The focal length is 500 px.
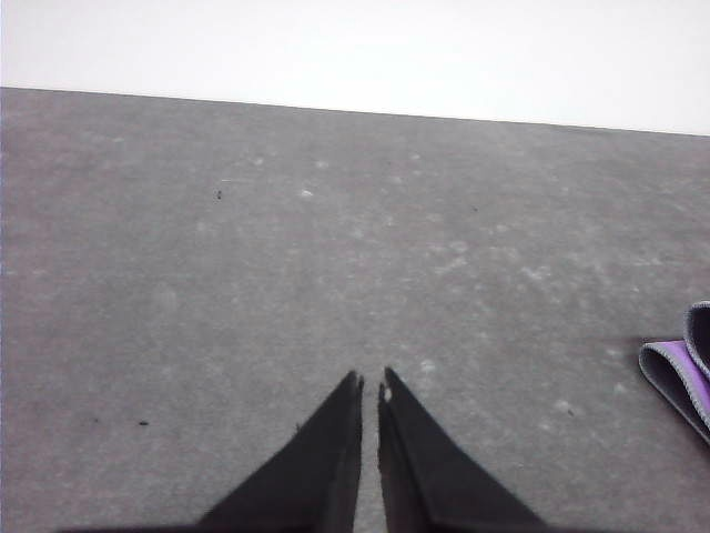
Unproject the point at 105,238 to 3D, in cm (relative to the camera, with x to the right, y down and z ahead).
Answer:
(-19.4, -2.0, 37.4)

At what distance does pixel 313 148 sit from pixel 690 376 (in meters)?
0.429

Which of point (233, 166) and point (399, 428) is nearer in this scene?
point (399, 428)

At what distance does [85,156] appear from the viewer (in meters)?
0.492

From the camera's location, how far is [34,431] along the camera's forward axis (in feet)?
0.767

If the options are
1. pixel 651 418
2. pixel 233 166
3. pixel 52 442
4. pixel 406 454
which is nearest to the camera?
pixel 406 454

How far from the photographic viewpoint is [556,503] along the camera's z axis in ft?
0.761

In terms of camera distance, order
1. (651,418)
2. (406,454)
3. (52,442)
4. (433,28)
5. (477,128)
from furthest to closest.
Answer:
(477,128)
(433,28)
(651,418)
(52,442)
(406,454)

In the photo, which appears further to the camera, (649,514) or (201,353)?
(201,353)

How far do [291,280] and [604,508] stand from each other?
0.228 meters

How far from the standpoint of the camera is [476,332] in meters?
0.331

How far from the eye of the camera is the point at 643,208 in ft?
1.740

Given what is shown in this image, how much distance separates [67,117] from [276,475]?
625 mm

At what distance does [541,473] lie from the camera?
0.804ft

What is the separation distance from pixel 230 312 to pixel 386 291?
108mm

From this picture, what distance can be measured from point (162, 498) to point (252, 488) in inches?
6.60

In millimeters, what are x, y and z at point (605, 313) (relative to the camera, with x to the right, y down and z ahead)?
(169, 34, 363)

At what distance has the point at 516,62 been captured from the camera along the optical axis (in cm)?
70.3

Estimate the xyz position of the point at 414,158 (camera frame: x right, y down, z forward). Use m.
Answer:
(0.052, -0.124, 0.583)

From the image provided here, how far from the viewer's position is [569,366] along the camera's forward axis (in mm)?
312

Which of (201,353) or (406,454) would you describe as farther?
(201,353)

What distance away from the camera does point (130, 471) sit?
0.223 m

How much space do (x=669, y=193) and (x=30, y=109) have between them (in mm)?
735
